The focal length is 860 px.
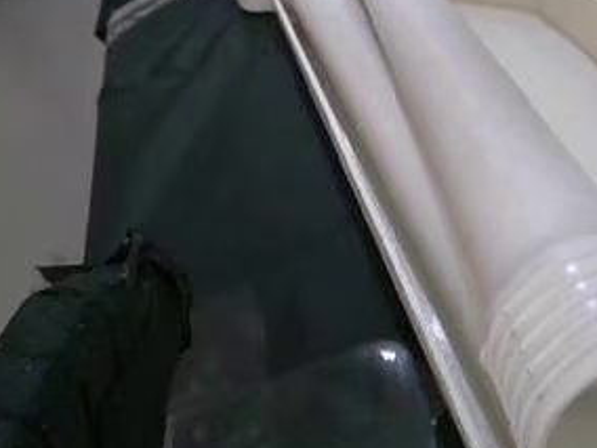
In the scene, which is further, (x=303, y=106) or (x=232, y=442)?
(x=303, y=106)

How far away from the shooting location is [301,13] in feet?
1.403

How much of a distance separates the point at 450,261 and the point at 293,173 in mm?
127

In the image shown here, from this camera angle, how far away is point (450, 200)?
0.232 m

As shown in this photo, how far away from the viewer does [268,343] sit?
0.931 feet

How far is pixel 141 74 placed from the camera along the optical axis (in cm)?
50.4

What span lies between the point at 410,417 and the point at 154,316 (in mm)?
156

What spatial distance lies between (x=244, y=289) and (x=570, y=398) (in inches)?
6.92

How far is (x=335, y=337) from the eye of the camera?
10.79 inches

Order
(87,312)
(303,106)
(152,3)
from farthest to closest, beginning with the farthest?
(152,3)
(303,106)
(87,312)

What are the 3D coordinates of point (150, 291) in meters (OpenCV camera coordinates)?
(-0.016, 0.007, 0.097)

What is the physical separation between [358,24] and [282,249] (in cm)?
11.2

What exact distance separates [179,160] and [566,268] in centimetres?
26.1

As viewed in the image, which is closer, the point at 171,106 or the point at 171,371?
the point at 171,371

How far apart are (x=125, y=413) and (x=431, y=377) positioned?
17.2 centimetres

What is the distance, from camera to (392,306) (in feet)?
0.904

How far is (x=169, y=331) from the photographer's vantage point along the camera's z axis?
10.1cm

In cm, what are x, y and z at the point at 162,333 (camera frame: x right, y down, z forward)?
(-1.5, 1.2, 10.0)

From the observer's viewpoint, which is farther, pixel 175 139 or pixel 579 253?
pixel 175 139

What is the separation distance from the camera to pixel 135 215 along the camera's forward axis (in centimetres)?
38.0

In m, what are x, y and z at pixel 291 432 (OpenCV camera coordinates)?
(-0.001, 0.060, 0.252)

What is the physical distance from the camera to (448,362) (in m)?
0.210

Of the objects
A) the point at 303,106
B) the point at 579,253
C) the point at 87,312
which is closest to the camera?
the point at 87,312
